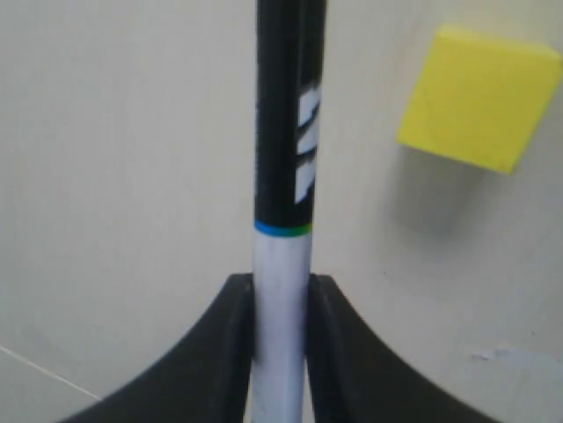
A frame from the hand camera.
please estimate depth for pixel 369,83 29.2 centimetres, roughly.
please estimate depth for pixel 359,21 28.0 centimetres, roughly.
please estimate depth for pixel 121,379 55.7 centimetres, roughly.
